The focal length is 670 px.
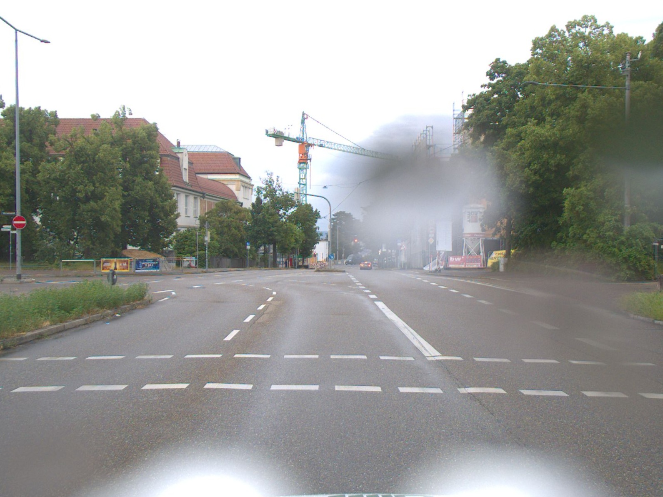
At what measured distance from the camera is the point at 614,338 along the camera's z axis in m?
12.4

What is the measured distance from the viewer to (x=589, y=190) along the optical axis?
3475cm

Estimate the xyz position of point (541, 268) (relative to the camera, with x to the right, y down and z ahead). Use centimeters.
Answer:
(1300, 116, 4139)

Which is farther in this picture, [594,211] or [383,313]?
[594,211]

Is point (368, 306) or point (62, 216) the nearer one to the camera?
point (368, 306)

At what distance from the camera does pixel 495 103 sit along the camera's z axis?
44.1m

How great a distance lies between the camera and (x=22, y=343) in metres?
11.2

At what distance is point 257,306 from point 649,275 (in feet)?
76.5

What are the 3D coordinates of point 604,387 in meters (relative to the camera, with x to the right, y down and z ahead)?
(3.18, 1.54, 7.76)

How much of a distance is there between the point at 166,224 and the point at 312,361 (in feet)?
172

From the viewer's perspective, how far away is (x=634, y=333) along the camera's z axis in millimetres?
13402

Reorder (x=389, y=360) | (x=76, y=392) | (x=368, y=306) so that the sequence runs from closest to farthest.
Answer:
(x=76, y=392) → (x=389, y=360) → (x=368, y=306)

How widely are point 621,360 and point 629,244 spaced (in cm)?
2582

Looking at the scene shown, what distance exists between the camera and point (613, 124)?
120 feet

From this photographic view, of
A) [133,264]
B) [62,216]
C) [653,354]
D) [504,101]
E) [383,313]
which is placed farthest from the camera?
[62,216]

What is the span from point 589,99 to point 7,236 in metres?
43.2

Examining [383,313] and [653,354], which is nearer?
[653,354]

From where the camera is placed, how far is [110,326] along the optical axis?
13830mm

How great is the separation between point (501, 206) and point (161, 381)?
39386mm

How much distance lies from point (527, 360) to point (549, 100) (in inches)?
1447

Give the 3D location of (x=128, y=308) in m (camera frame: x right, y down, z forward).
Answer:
(-5.16, 1.45, 17.20)

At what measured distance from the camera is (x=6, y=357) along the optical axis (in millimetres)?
10247

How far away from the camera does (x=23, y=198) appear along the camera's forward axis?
172 ft
